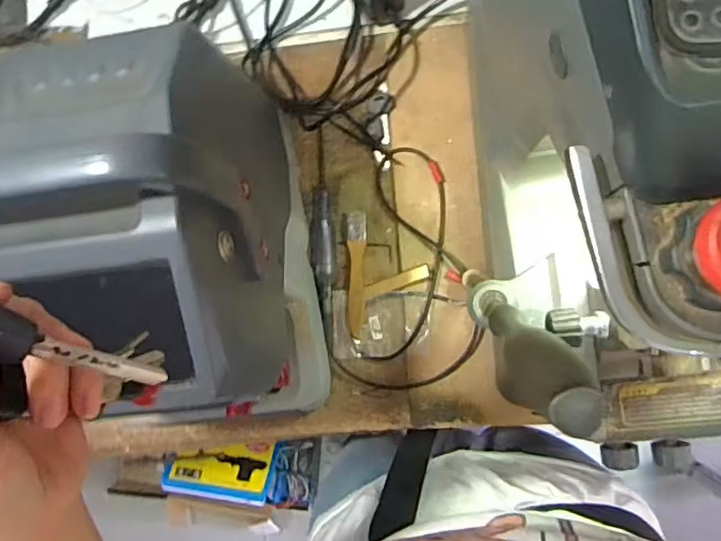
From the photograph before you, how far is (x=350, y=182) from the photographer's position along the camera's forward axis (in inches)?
25.34

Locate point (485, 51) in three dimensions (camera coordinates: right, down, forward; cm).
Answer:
(11.1, -19.5, 54.0)

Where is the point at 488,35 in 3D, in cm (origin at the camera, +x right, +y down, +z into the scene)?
(11.2, -20.6, 53.1)

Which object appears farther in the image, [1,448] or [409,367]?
[409,367]

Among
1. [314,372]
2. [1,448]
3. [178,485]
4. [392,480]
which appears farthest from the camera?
[178,485]

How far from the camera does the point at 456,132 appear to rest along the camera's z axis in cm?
64.2

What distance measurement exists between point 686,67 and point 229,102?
34.1 cm

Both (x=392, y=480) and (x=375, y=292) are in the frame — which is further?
(x=375, y=292)

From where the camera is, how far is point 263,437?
661 millimetres

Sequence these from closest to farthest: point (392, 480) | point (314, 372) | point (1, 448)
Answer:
point (1, 448)
point (392, 480)
point (314, 372)

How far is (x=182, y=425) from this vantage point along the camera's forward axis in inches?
25.88

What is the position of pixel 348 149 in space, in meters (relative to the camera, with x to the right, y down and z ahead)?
(-0.013, -0.132, 0.662)

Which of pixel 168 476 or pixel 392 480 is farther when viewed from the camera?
pixel 168 476

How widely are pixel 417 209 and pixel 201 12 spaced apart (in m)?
0.330

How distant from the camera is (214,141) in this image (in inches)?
17.88

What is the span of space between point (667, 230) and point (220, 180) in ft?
1.008

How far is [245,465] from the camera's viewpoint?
128.4cm

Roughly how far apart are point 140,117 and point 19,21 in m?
0.492

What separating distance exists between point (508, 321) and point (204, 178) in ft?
0.781

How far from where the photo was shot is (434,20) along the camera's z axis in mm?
655

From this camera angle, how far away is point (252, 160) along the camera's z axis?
519 mm

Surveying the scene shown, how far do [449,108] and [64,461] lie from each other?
51.8 centimetres

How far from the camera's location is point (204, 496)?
4.156ft
